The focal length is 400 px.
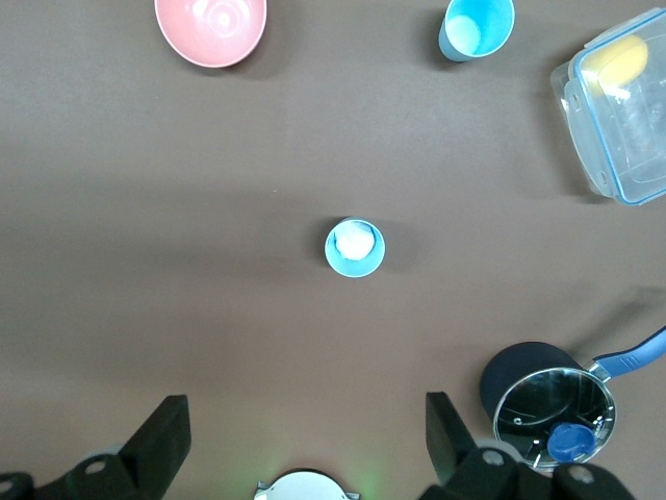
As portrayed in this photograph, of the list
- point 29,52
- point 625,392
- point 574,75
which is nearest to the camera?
point 574,75

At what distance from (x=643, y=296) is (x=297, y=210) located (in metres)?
0.536

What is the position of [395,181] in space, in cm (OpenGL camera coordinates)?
(8.6, 9.9, -57.2)

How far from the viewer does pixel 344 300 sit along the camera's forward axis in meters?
0.621

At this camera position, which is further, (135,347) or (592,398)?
(135,347)

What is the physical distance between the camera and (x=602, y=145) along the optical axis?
475 mm

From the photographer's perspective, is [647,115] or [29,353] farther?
[29,353]

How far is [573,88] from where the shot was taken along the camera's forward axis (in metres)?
0.475

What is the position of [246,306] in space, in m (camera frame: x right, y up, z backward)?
(-0.139, -0.086, -0.628)

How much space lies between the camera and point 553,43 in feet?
1.700

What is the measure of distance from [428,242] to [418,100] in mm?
198

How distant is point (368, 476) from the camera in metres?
0.704

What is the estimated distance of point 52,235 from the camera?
1.996 ft

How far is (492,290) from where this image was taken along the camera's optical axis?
60.8 centimetres

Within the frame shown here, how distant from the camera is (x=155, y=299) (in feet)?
2.067

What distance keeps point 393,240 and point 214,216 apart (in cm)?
26.6

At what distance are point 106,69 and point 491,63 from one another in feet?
1.703

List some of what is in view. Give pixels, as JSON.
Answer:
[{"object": "clear box", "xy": [637, 127]}]
